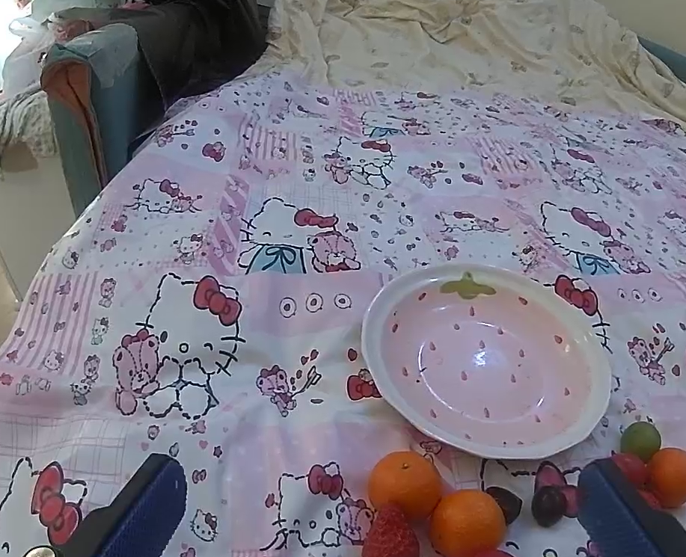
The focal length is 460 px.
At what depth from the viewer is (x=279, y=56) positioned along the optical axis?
1119 mm

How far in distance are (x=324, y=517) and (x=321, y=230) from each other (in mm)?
278

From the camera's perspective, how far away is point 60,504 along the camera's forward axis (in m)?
0.209

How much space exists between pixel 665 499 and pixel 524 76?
1169mm

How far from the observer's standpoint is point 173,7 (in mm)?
885

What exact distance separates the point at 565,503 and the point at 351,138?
55.1cm

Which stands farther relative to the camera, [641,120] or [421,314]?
[641,120]

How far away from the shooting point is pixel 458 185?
1.848ft

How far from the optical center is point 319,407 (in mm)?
306

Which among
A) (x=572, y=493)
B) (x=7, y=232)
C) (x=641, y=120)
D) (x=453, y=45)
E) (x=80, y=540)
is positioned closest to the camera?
(x=80, y=540)

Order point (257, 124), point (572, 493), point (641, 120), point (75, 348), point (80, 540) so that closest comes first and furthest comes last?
point (80, 540), point (572, 493), point (75, 348), point (257, 124), point (641, 120)

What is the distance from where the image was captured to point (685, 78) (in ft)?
3.281

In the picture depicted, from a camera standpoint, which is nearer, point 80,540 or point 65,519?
point 80,540

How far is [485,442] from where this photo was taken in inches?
11.21

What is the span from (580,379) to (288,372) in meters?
0.233

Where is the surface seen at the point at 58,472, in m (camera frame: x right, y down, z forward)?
(-0.180, 0.113, 0.228)

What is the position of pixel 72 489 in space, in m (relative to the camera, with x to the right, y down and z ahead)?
(-0.166, 0.120, 0.220)

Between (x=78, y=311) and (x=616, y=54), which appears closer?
(x=78, y=311)

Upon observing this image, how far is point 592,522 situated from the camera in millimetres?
84

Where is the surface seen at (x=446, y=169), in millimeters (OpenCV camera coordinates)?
(135, -147, 591)

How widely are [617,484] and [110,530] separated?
108 mm

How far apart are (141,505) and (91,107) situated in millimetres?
515

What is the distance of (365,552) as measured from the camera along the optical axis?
21.5cm
